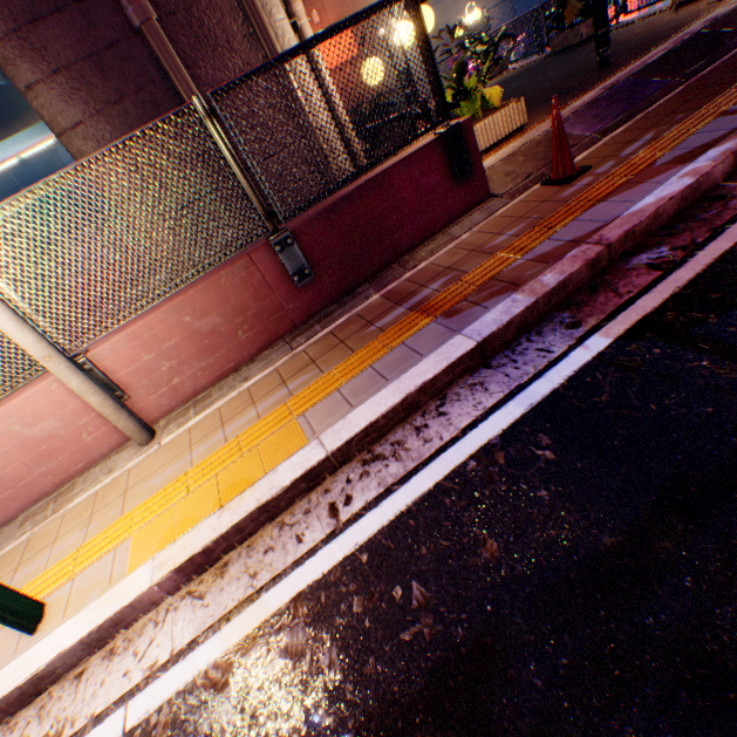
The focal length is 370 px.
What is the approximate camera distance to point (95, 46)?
3.91 metres

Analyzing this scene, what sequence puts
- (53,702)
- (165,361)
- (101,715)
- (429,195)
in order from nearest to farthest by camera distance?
1. (101,715)
2. (53,702)
3. (165,361)
4. (429,195)

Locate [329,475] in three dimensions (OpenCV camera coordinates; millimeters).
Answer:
(-279, 764, 2684)

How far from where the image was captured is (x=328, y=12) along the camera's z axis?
61.5ft

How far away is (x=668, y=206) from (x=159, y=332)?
4794 millimetres

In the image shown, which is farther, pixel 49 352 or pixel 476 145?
pixel 476 145

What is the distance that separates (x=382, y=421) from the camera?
2.71 metres

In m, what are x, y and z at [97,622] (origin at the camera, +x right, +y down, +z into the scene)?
(-1.70, 1.60, 2.35)

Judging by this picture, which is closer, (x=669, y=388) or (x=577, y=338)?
(x=669, y=388)

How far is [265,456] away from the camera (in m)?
2.89

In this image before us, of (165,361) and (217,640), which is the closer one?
(217,640)

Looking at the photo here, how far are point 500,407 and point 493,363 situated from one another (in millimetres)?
441

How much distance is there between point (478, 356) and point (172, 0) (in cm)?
500

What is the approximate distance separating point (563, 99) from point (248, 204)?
6391 mm

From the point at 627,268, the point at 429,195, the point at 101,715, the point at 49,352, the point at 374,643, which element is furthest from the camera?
the point at 429,195

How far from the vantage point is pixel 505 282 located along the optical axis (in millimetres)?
3275

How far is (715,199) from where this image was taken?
3200 mm

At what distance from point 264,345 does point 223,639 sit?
9.36 feet

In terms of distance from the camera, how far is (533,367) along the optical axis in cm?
266

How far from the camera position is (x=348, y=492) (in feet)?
8.29

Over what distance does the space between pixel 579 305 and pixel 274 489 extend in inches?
105

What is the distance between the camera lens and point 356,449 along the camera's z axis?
8.86ft

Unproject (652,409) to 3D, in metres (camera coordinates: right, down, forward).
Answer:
(1.56, 0.23, 2.06)
